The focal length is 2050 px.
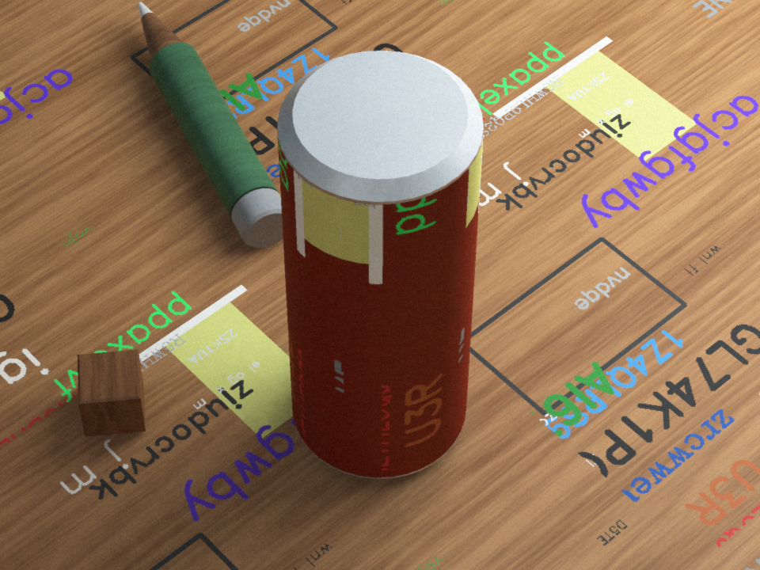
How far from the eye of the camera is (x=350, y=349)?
0.560 meters

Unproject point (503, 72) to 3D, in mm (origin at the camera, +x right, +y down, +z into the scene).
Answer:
(44, -75, 719)

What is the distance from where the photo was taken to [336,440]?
0.598m

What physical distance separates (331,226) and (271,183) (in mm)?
149

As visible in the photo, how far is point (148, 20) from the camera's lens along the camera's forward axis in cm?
71.7

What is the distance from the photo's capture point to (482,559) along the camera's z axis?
0.596m

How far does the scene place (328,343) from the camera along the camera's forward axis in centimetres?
56.2

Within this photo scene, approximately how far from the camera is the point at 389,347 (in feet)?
1.828

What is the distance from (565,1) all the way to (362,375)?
0.227m

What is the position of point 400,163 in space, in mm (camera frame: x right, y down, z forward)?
(5, -30, 512)

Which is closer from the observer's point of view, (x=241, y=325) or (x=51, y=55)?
(x=241, y=325)

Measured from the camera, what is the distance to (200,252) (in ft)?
2.190

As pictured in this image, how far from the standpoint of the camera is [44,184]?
0.685 m

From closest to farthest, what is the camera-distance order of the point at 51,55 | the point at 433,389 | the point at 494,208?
the point at 433,389, the point at 494,208, the point at 51,55

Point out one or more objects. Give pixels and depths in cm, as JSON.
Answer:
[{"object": "cube", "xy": [111, 393], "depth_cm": 61.0}, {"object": "marker", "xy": [214, 134], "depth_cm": 67.6}]

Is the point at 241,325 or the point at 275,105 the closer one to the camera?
the point at 241,325

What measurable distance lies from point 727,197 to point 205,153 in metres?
0.174

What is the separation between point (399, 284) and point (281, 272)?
0.131m
